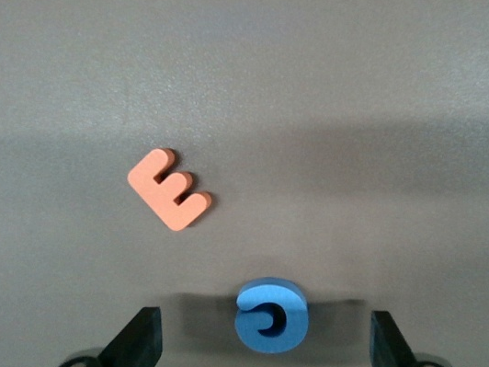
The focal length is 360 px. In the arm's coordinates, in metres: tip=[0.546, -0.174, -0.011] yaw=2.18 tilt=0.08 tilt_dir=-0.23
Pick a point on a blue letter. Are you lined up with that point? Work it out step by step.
Blue letter: pixel (272, 315)
Where the gripper would land: (266, 327)
Gap right in the picture ≈ 0.004 m
Gap up in the picture ≈ 0.012 m
Picture right, in the arm's axes = (cos(yaw), sin(yaw)) = (cos(2.18), sin(2.18)) = (-0.572, 0.820)
Picture up, in the arm's axes = (-sin(yaw), cos(yaw)) = (-0.820, -0.572)
Move = gap right · picture right + gap up · picture up = 0.004 · (-0.572, 0.820) + 0.012 · (-0.820, -0.572) = (-0.012, -0.004) m
New position = tip + move = (0.546, -0.174) + (-0.012, -0.004) = (0.534, -0.178) m
Distance to move = √((-0.012)² + (-0.004)²) = 0.013 m
Lined up (within 0.02 m)? 0.013 < 0.02, so yes
